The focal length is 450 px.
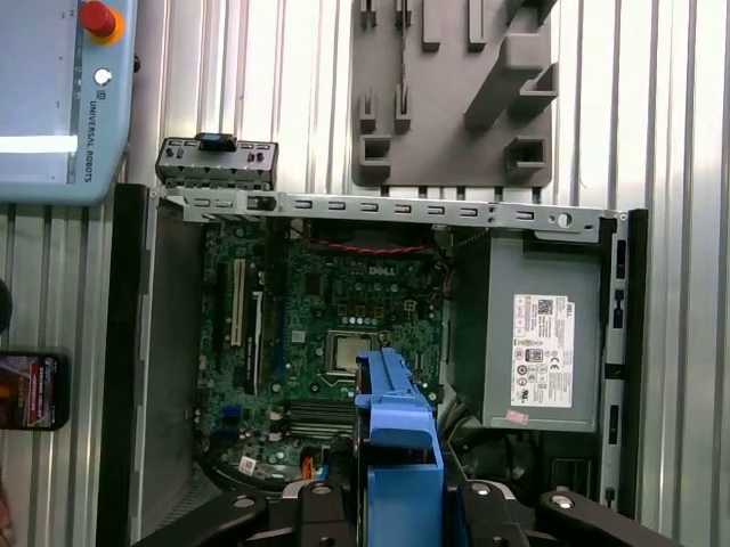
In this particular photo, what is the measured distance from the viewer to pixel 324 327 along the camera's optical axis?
45.4cm

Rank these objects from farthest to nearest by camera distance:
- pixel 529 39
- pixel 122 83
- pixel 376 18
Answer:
1. pixel 376 18
2. pixel 122 83
3. pixel 529 39

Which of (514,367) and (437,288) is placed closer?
(514,367)

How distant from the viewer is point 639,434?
29.7cm

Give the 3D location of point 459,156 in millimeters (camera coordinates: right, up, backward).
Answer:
(97, 126, -465)

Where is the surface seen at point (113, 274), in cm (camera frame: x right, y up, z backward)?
(-16.9, 0.3, -30.0)

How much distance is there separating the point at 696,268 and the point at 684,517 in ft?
0.86

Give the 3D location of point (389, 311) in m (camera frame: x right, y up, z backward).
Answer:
(0.024, -0.033, -0.454)

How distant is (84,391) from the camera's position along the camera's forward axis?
47.4 cm

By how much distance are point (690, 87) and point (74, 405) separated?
0.73 m

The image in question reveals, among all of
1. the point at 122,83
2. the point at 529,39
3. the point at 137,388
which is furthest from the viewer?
the point at 122,83

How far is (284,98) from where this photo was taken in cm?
47.4

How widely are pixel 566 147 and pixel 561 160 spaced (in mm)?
14

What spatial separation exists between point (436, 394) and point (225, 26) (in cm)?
44.5

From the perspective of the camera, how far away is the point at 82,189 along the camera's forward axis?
43.3 centimetres

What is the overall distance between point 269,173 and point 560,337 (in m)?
0.24

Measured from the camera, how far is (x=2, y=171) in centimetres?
44.4

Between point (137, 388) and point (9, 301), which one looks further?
point (9, 301)

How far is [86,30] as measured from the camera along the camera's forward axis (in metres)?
0.43

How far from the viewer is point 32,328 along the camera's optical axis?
0.47 metres

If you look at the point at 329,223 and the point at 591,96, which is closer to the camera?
the point at 329,223

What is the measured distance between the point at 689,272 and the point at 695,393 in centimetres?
12.7

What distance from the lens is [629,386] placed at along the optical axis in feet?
0.98
